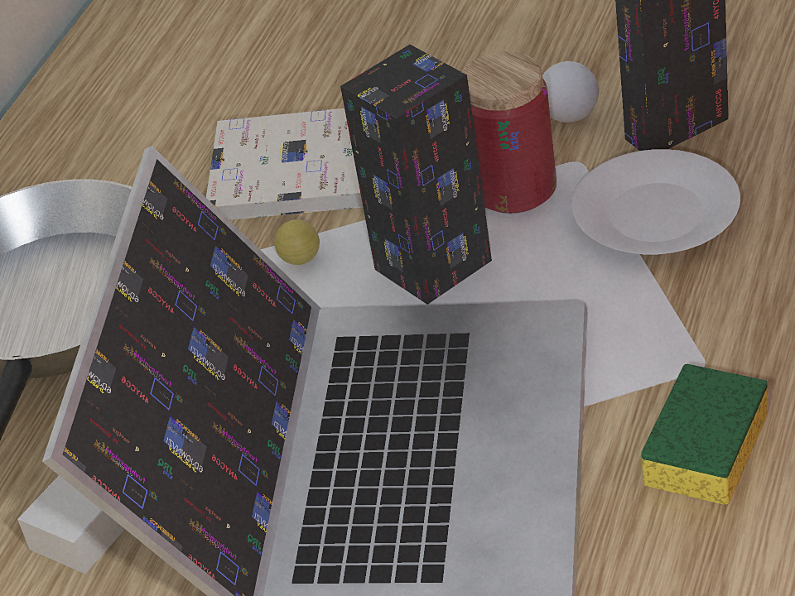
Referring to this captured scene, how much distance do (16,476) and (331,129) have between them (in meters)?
0.47

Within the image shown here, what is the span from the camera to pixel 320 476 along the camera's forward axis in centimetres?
145.8

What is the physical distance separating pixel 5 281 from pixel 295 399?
1.125 feet

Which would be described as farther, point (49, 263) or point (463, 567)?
point (49, 263)

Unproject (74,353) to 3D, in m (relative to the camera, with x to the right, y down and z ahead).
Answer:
(-0.268, 0.046, 1.574)

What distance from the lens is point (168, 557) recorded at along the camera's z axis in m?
1.31

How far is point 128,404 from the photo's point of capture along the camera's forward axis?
1.35 meters

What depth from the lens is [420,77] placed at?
1.52m

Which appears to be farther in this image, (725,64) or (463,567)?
(725,64)

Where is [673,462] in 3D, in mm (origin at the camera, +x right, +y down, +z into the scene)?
(203, 121, 1390)

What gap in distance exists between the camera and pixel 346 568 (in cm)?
138.4

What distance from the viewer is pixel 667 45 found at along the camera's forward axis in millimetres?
1655

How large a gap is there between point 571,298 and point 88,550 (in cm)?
45.5

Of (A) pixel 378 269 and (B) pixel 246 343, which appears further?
(A) pixel 378 269

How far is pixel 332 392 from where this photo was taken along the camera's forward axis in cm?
152.6

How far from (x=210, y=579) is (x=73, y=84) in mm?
760

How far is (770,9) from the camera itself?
1872 millimetres
